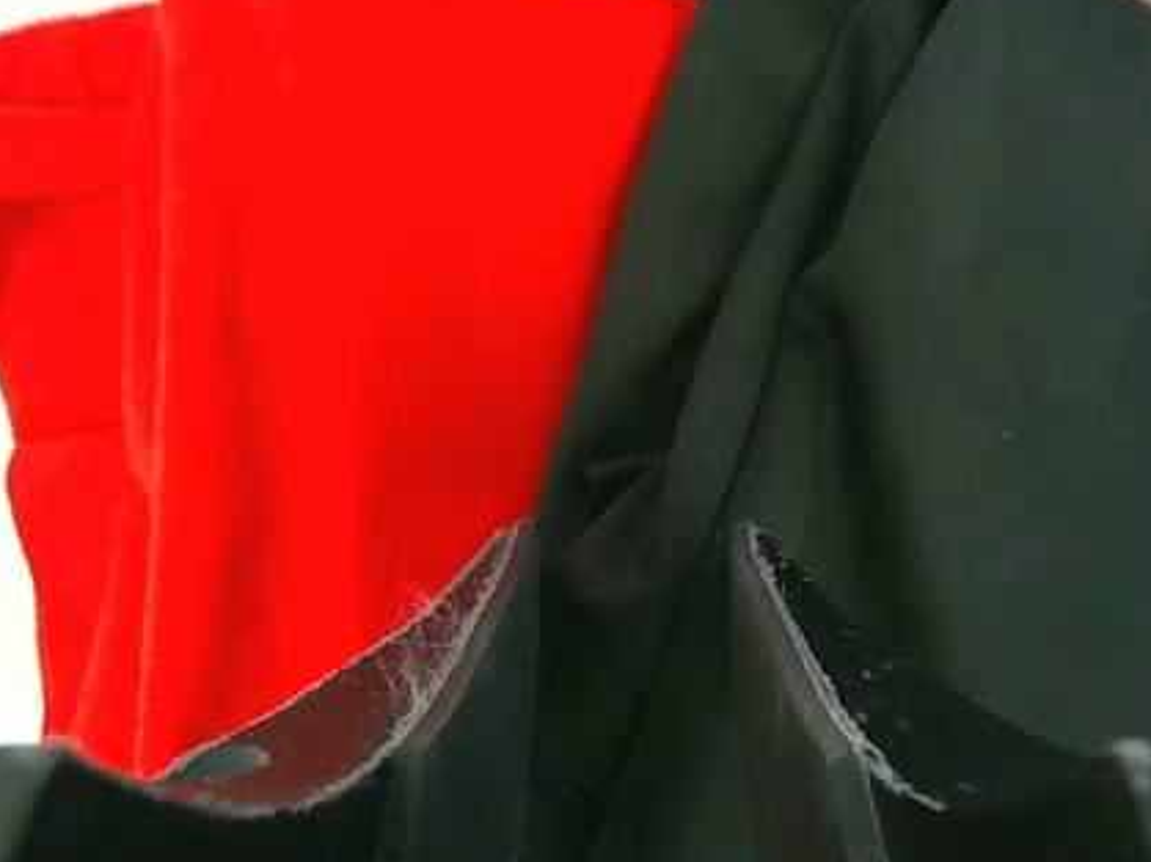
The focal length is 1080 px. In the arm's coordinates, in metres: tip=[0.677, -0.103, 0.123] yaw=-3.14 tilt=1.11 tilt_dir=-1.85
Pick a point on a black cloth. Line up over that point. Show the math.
Black cloth: pixel (1111, 389)
Where the gripper would land: (604, 559)
Offset right in the image ≈ 0.071 m
Offset up in the image ≈ 0.025 m
Image right, in the arm's axes = (cos(yaw), sin(yaw)) = (cos(-3.14), sin(-3.14)) = (-1.000, -0.002)
Image up, in the arm's axes = (-sin(yaw), cos(yaw)) = (0.002, -1.000)
Move = offset right × image right + offset up × image up = 0.071 × (-1.000, -0.002) + 0.025 × (0.002, -1.000) = (-0.071, -0.025) m
Target = tip + move = (0.677, -0.103) + (-0.071, -0.025) = (0.606, -0.128) m
Distance to move = √((-0.071)² + (-0.025)²) = 0.075 m
Lined up already (within 0.02 m)? 0.075 ≥ 0.02, so no
